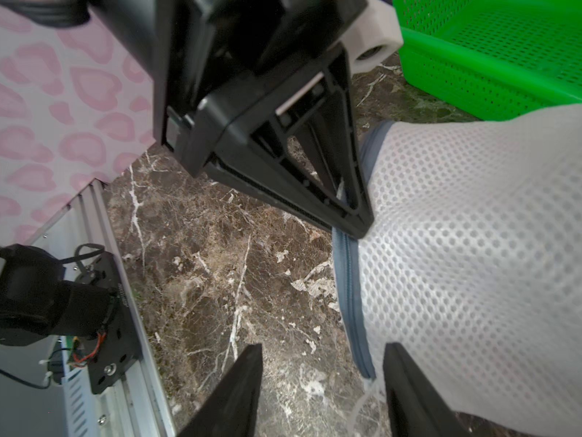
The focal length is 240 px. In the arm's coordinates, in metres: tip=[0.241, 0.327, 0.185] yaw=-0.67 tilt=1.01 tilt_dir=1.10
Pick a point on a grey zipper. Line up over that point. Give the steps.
Grey zipper: at (350, 303)
Spot straight below the gripper: (373, 366)
Error right in the picture ≈ 0.008 m, ignoring height (the point only appears left of the landing spot because of the viewpoint)
Error up in the picture ≈ 0.024 m
Picture right, in the arm's axes = (cos(yaw), sin(yaw)) = (cos(-0.67), sin(-0.67)) = (0.784, -0.621)
Picture up, in the arm's axes = (-sin(yaw), cos(yaw)) = (0.621, 0.784)
Move = error right × picture right + error up × picture up = 0.008 × (0.784, -0.621) + 0.024 × (0.621, 0.784) = (0.021, 0.014) m
Target = tip + move = (0.241, 0.327) + (0.021, 0.014) = (0.262, 0.341) m
Distance to move = √(0.021² + 0.014²) = 0.025 m
Lined up to begin with (within 0.02 m)? 0.025 ≥ 0.02, so no
